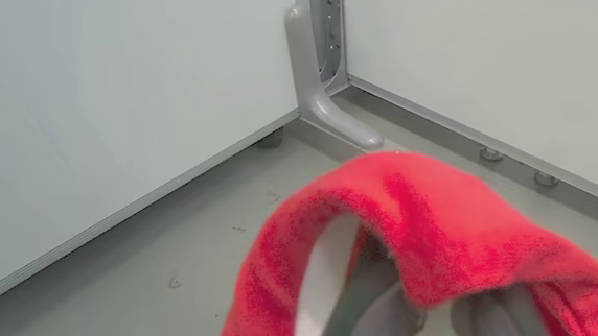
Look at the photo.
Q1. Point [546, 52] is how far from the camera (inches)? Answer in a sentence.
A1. From the viewpoint of this photo, point [546, 52] is 23.4 in away.

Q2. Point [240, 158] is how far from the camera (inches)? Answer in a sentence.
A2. From the viewpoint of this photo, point [240, 158] is 34.9 in away.

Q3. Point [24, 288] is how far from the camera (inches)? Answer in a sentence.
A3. From the viewpoint of this photo, point [24, 288] is 28.9 in away.

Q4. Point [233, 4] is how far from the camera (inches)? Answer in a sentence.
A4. From the viewpoint of this photo, point [233, 4] is 26.1 in away.

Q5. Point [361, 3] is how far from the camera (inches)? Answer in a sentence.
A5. From the viewpoint of this photo, point [361, 3] is 31.3 in away.

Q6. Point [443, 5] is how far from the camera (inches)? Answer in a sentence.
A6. From the viewpoint of this photo, point [443, 5] is 26.7 in away.

